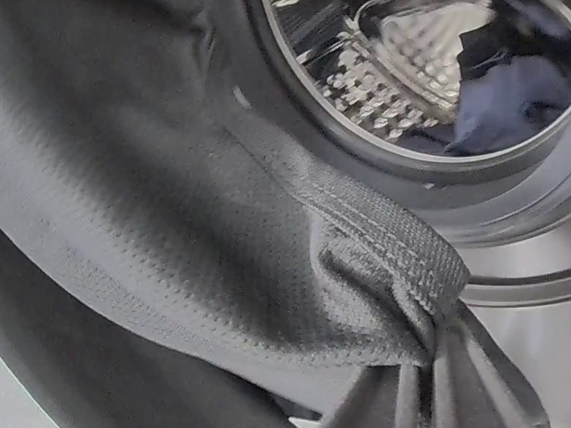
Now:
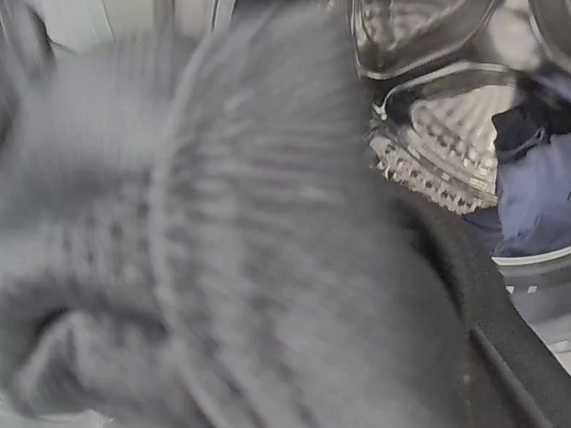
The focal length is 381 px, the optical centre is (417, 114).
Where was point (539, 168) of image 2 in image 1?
[496, 84]
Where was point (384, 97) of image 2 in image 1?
[356, 10]
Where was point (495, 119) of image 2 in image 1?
[463, 36]
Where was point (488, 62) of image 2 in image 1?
out of view
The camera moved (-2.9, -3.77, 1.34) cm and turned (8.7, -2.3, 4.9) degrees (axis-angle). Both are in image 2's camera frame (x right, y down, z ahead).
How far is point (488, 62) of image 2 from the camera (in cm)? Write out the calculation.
Match in image 1: out of view, so can't triangulate
Estimated depth ≈ 47.6 cm
